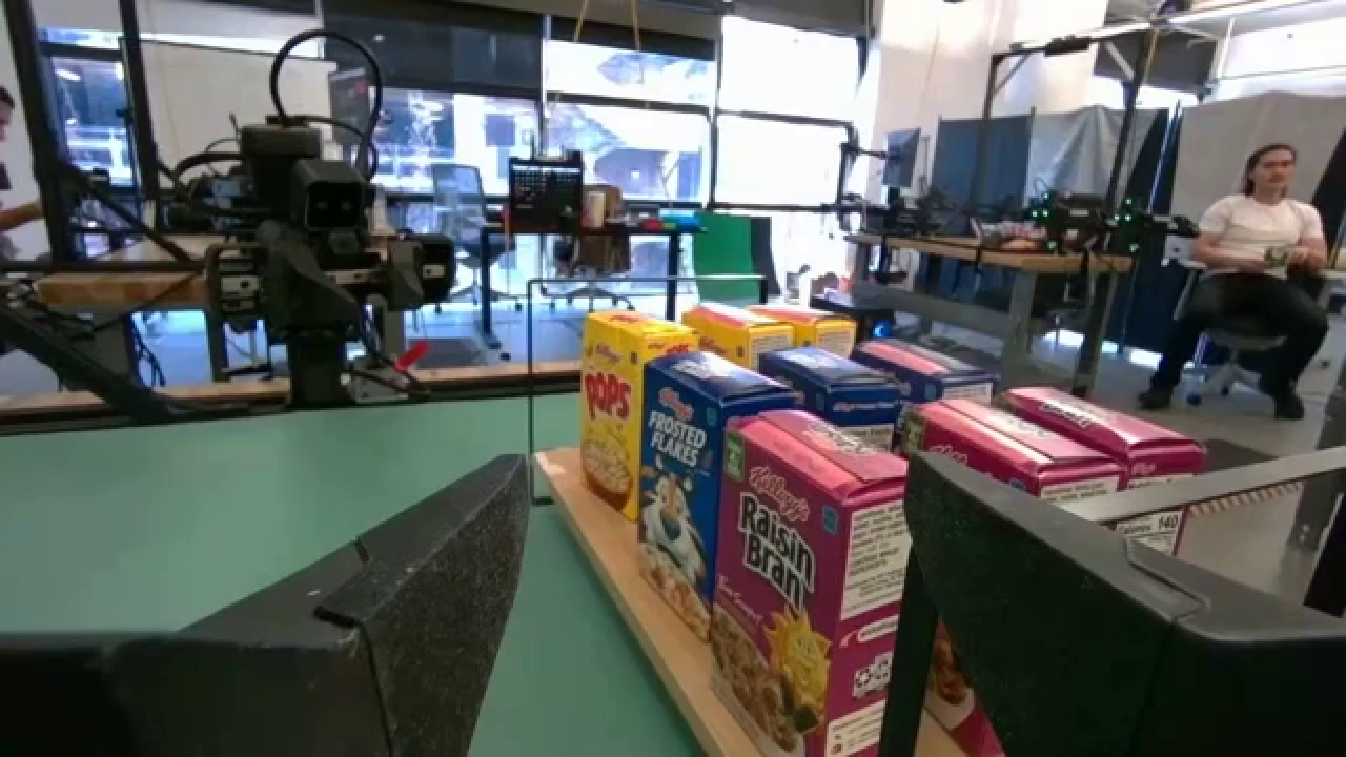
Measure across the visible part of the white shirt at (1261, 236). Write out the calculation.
True size: about 26.2 cm
Edge pixels: (1261, 205), (1261, 257)
Apparent size = 257 - 205 = 52 px
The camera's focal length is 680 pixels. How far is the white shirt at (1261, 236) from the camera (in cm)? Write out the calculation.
Depth = focal length * true size / apparent size = 680 * 26.2 / 52 = 342.6 cm
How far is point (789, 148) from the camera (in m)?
4.456
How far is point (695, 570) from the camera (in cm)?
33.5
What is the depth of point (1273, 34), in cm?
414.7
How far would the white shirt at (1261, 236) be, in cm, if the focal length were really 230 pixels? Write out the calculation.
Depth = focal length * true size / apparent size = 230 * 26.2 / 52 = 115.9 cm
